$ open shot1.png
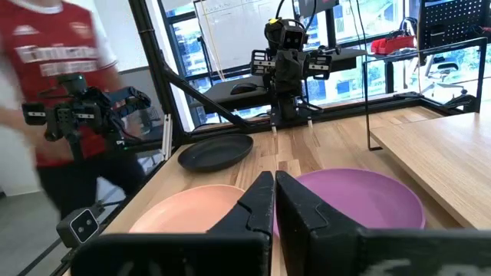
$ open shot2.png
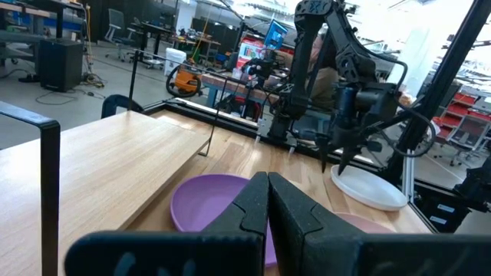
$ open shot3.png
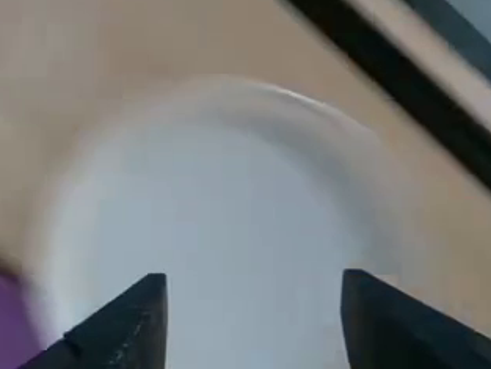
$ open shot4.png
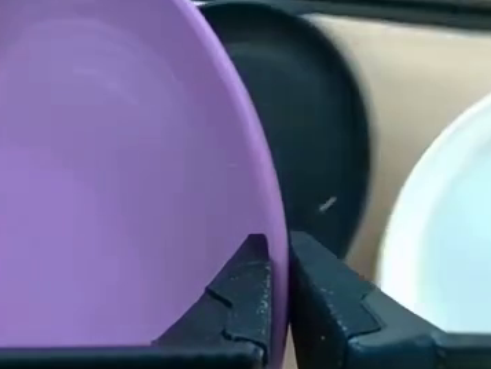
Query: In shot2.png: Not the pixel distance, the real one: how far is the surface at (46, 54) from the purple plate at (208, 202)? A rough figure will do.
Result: My estimate is 3.46 m.
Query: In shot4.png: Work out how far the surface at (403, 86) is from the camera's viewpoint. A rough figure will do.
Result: That's 0.22 m.
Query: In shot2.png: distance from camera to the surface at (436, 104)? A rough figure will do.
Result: The surface at (436, 104) sits about 0.66 m away.
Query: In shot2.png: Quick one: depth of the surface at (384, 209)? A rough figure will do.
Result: The camera is 0.56 m from the surface at (384, 209).
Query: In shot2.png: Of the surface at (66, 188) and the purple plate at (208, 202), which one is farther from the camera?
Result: I'd go with the purple plate at (208, 202).
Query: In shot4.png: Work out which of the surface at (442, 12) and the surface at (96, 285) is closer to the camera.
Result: Closer: the surface at (96, 285)
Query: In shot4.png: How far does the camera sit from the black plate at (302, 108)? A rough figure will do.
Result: Its depth is about 0.24 m.
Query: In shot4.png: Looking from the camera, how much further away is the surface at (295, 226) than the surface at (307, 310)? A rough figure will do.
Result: 0.15 m more distance.
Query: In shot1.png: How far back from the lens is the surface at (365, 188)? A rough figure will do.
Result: Somewhere near 0.38 m.
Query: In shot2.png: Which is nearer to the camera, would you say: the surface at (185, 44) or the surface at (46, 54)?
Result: The surface at (46, 54) is the nearer one.
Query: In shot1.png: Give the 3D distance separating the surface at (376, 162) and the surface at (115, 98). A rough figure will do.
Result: About 0.81 m apart.
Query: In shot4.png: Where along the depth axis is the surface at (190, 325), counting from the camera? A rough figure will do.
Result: It's roughly 0.06 m from the lens.
